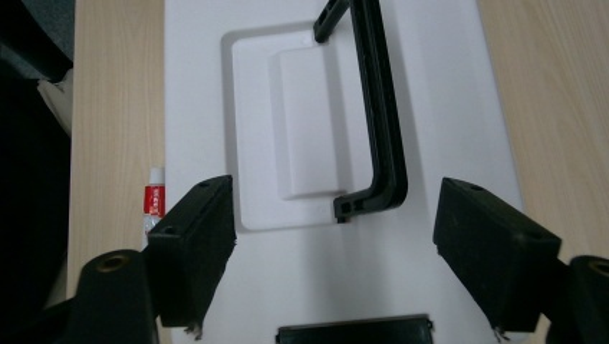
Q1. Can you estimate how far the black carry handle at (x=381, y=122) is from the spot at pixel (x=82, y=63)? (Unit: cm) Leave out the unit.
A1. 35.9

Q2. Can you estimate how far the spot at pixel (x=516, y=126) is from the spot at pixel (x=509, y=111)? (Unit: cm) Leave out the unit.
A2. 1.7

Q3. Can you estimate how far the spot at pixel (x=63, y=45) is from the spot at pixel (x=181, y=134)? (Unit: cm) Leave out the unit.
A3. 129.4

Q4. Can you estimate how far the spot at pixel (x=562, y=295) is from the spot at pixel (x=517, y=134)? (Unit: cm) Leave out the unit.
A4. 28.4

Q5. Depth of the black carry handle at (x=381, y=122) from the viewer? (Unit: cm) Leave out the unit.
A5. 11.6

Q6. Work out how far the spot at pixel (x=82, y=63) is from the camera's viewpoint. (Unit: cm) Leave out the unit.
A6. 33.5

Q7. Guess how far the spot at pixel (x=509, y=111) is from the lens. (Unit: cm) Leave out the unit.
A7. 30.3

